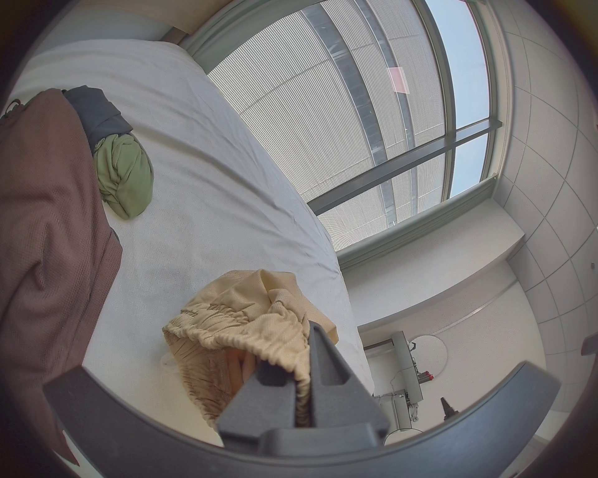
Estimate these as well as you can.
[request] Camera-wise, the surface at <239, 156> or the surface at <275, 131>, which is closer?
[reply] Going with the surface at <239, 156>.
[request] Camera-wise, the surface at <199, 213> or the surface at <400, 140>, which is closer?
[reply] Going with the surface at <199, 213>.
[request] Camera-wise, the surface at <303, 249> or the surface at <334, 235>, which is closer?
[reply] Going with the surface at <303, 249>.
[request] In this picture, how far from the camera is the surface at <357, 123>?
[reply] Close to 1042 millimetres.
[request] How far from the surface at <275, 131> is the surface at <239, 156>?
[reply] About 668 millimetres, straight-line.
[request] How far does the surface at <357, 123> sit from the surface at <334, 235>?
[reply] 1171 millimetres
[request] What is the Euclidean distance between the surface at <303, 249> and the surface at <400, 140>?
[reply] Around 1371 millimetres.
